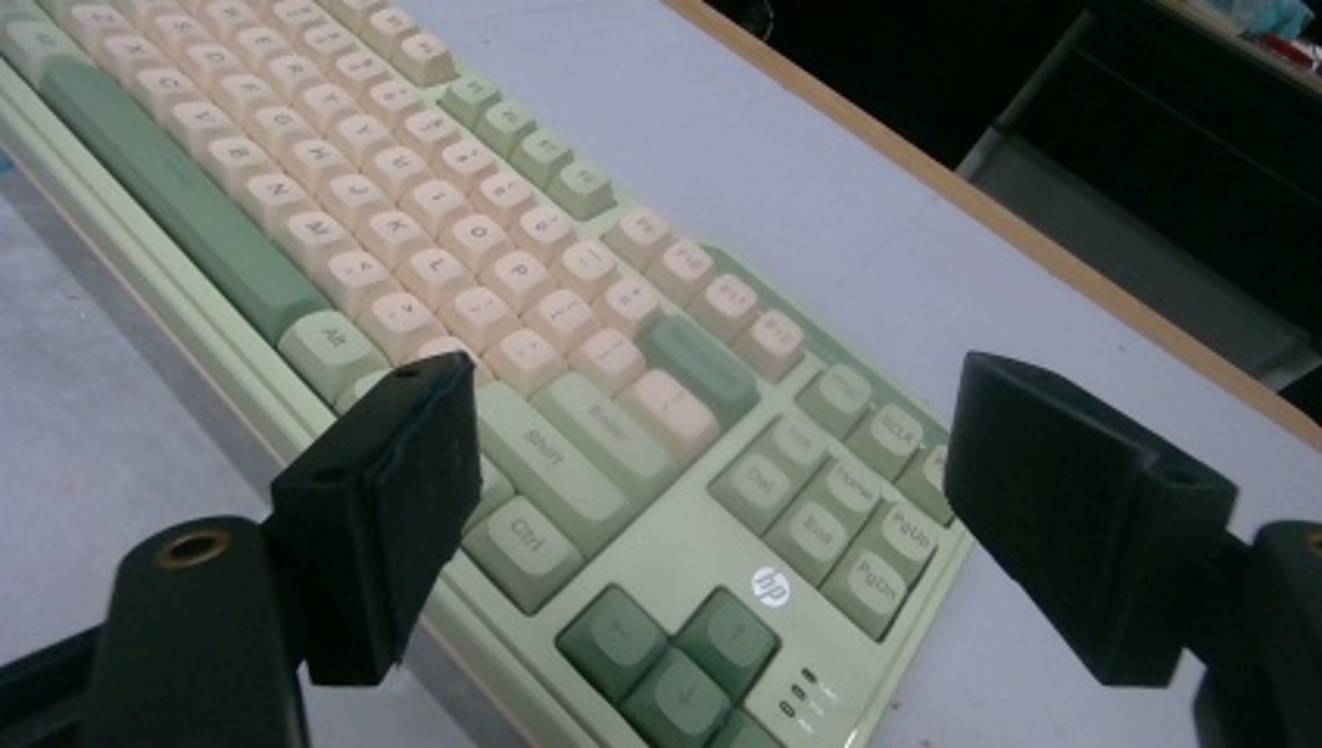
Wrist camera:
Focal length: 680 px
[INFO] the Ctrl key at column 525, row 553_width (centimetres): 2
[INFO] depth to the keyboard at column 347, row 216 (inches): 8
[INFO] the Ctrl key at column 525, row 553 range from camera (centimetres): 15
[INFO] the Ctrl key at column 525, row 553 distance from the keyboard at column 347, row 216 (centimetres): 12
